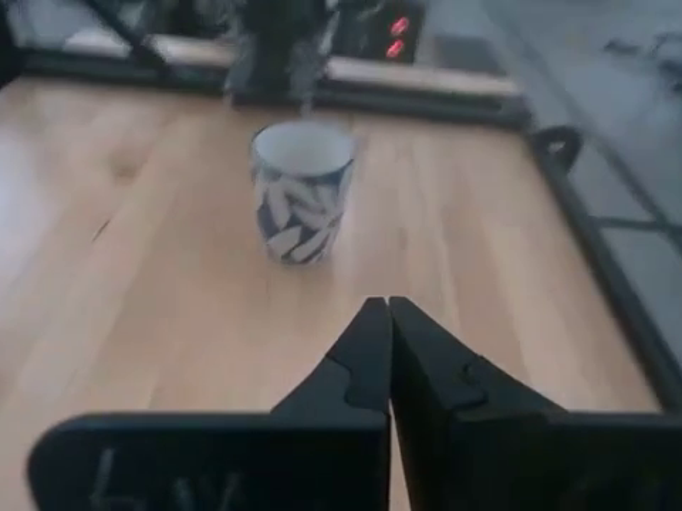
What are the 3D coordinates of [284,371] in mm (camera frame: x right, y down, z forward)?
(-42, 87, 344)

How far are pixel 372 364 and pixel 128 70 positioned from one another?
2.302 feet

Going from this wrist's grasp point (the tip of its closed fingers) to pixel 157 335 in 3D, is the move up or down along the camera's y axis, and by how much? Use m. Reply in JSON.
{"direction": "down", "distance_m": 0.044}

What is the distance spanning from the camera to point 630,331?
402 millimetres

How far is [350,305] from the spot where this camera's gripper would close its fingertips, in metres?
0.290

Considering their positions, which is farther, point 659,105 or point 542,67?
point 542,67

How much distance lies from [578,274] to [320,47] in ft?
1.489

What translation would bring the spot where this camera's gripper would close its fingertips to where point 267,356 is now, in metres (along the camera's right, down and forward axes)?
(-0.066, 0.059, 0.241)

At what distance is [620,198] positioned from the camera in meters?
2.339

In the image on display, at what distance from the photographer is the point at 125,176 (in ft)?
1.618

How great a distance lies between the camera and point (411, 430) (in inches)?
3.22

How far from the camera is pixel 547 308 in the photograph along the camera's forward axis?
1.387 ft

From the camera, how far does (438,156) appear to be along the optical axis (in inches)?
23.61

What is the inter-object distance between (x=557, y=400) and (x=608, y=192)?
7.873 ft

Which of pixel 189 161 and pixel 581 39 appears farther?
pixel 581 39

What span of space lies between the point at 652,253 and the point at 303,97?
201.4cm

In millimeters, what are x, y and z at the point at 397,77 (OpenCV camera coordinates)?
(93, -295, 758)

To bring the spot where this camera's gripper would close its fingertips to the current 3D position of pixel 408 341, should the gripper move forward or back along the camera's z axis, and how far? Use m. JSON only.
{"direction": "back", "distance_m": 0.025}

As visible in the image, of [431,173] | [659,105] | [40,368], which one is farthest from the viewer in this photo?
[659,105]

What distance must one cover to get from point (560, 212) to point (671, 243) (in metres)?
2.011

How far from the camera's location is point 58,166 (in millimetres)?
492

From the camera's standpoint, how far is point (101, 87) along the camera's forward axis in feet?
2.079

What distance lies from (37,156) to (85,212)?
0.124m

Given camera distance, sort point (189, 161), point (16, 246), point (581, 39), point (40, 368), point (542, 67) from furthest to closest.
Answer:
point (581, 39) > point (542, 67) > point (189, 161) > point (16, 246) > point (40, 368)

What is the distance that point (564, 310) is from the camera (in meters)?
0.424

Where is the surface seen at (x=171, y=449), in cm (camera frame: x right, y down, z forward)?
(-1.3, 1.5, 3.4)

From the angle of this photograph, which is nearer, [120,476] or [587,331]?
[120,476]
